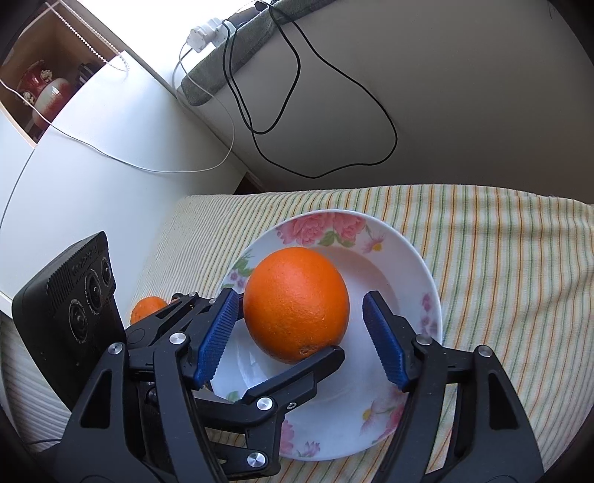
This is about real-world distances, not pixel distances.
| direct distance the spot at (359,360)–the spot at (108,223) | 0.513 m |
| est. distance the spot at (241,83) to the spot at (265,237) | 0.323 m |
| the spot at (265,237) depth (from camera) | 0.195 m |
